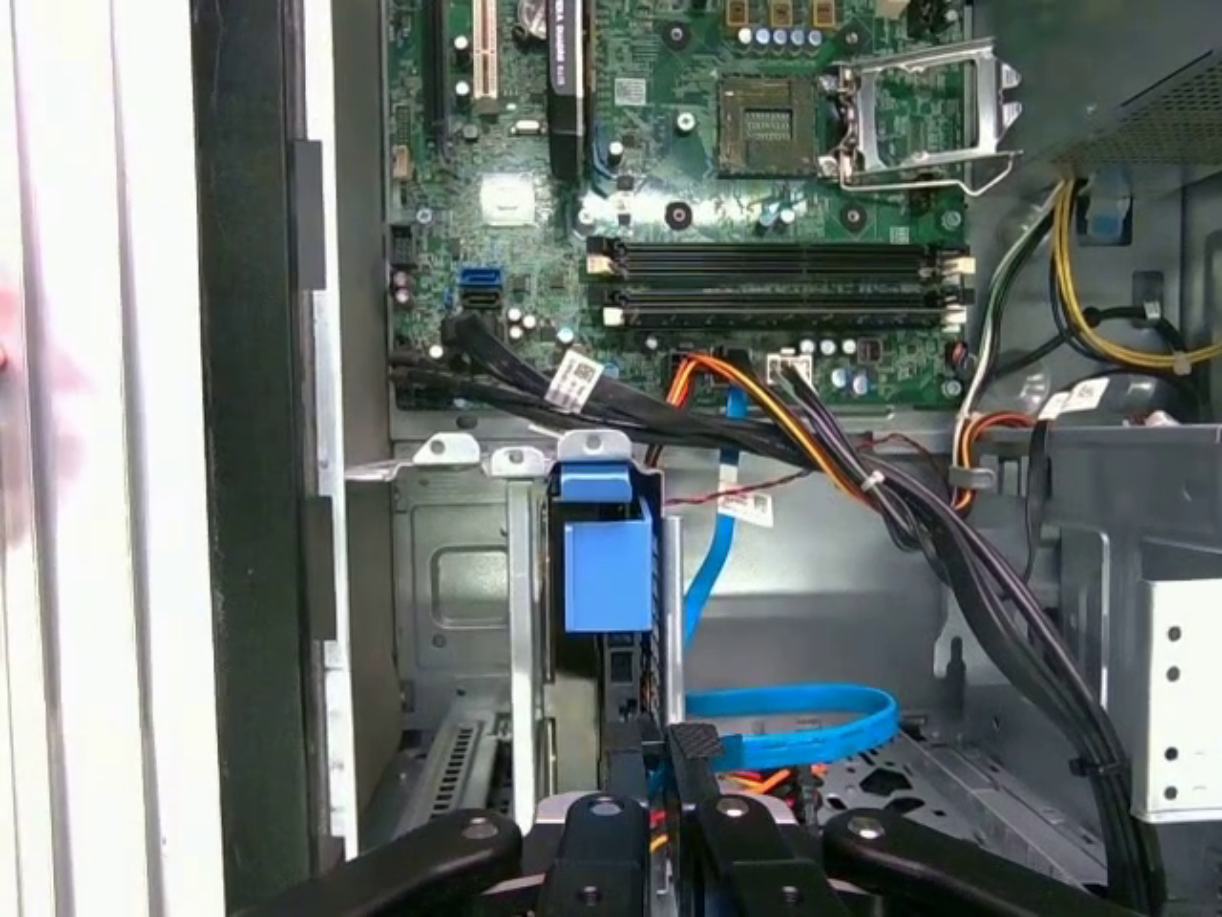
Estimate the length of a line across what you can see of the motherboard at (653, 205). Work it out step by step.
Real size ≈ 24.4 cm
Edges: (388, 205), (963, 205)
Size in pixels = 963 - 388 = 575 px
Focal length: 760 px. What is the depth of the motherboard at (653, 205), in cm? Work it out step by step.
Depth = focal length × real size / size in pixels = 760 × 24.4 / 575 = 32.3 cm
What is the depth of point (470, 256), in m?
0.31
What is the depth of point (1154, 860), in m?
0.21
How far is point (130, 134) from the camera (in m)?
0.32
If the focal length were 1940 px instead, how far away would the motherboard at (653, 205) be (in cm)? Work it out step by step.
Depth = focal length × real size / size in pixels = 1940 × 24.4 / 575 = 82.3 cm
